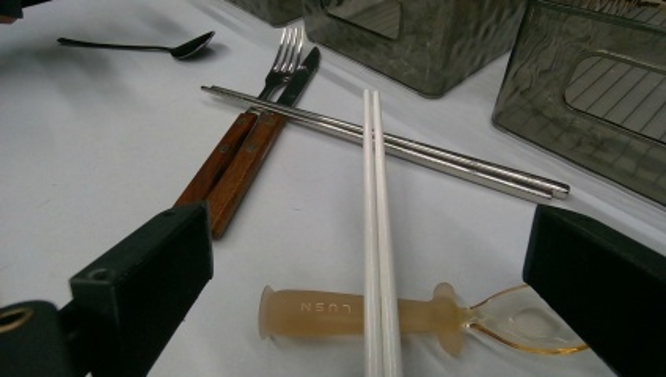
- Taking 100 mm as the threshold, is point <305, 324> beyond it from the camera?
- Yes.
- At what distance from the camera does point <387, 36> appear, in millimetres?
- 237 mm.
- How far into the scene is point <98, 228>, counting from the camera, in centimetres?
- 18.6 cm.
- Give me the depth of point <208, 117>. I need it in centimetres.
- 24.7 cm.
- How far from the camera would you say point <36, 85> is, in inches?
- 11.6 in.
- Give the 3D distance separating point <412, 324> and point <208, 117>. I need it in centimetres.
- 19.7 cm.
